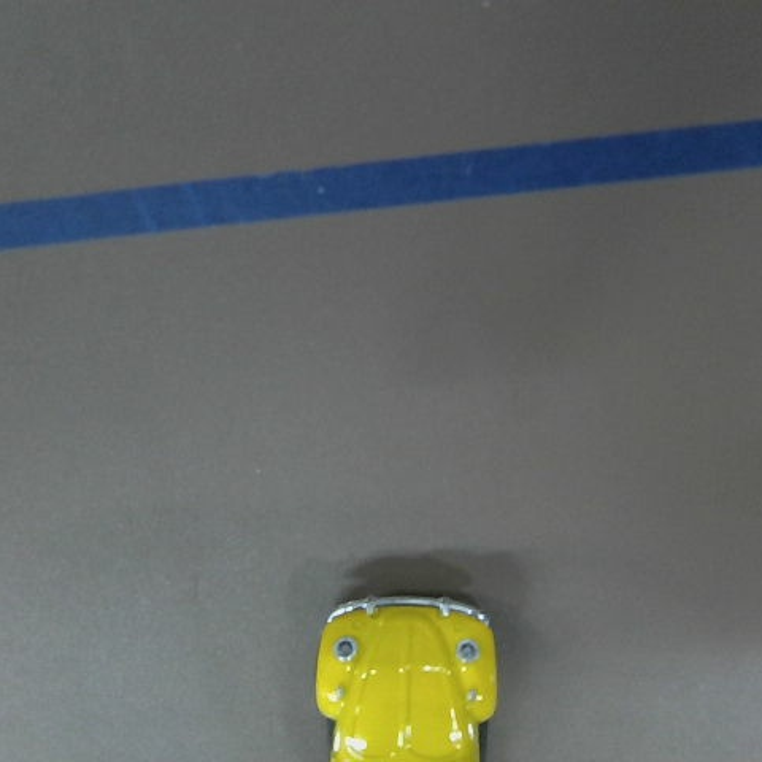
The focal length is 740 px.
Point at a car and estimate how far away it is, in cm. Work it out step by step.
Position in the image: (407, 662)
Edges: (316, 678), (496, 678)
Size in pixels = 496 - 316 = 180 px
True size: about 4.7 cm
Depth = focal length * true size / size in pixels = 740 * 4.7 / 180 = 19.3 cm
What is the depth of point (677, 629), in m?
0.211
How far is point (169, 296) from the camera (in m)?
0.175
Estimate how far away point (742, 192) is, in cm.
16.6
